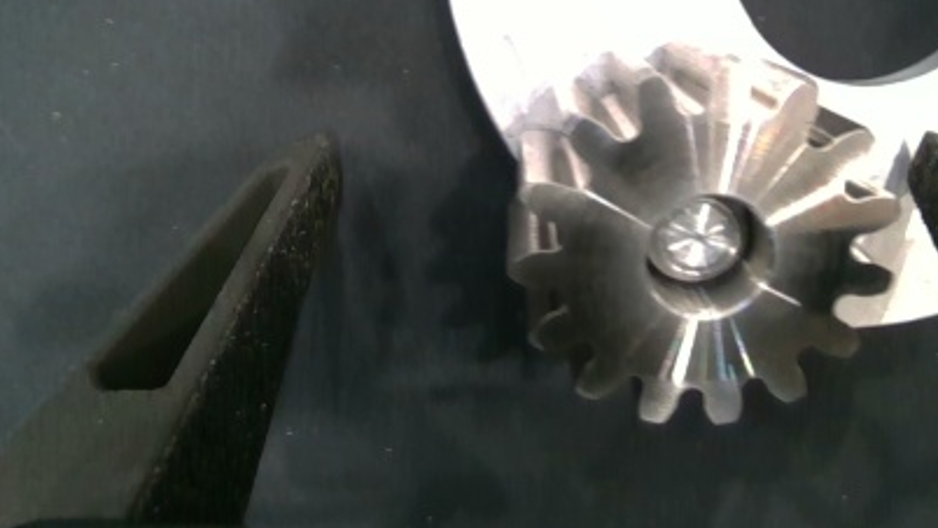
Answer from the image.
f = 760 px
### If only the left half of the picture were blacked out, would the gear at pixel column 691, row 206 be mostly blacked out too?
no

### Which vertical edge of the picture, right or left, is furthest from the gear?
left

